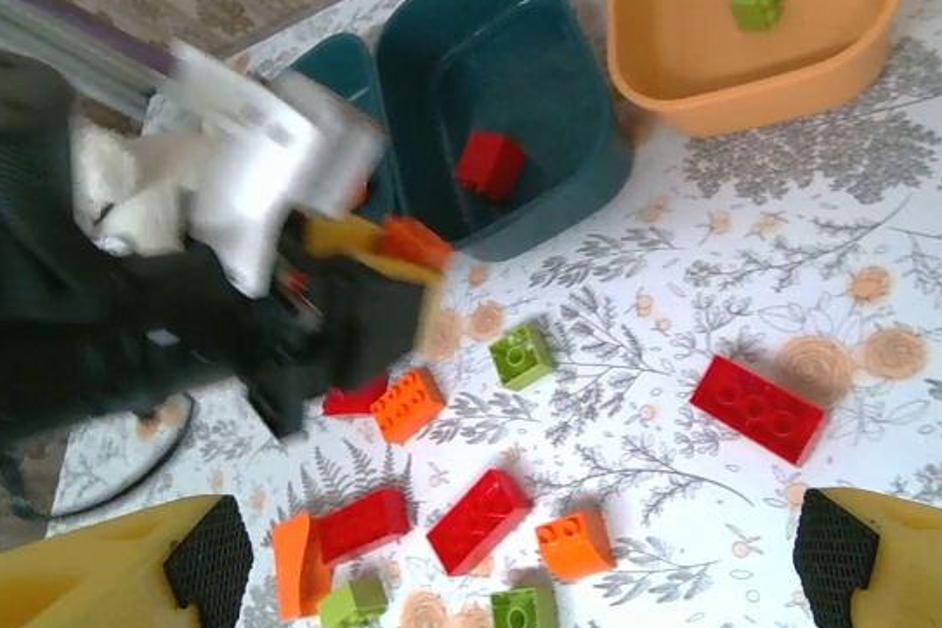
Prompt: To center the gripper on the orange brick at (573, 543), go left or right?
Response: right

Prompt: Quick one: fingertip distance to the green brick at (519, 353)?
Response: about 358 millimetres

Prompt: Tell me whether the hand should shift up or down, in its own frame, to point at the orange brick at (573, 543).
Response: down

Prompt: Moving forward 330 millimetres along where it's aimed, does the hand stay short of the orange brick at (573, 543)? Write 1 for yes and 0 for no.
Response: 0

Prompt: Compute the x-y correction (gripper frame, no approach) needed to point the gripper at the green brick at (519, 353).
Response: 4 millimetres to the right; 172 millimetres down

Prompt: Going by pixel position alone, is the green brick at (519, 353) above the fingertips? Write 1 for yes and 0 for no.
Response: 1

